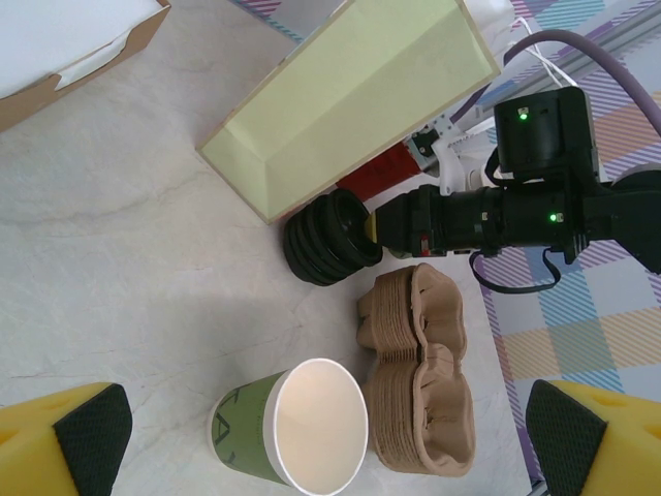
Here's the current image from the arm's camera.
Q: Suppose a straight sweep across the picture passes the carrier and then the cup. Does it end on the left or right side?
A: left
Q: Should a gripper that must stay clear of the carrier avoid moving left from the cup, as seen by the camera?
A: no
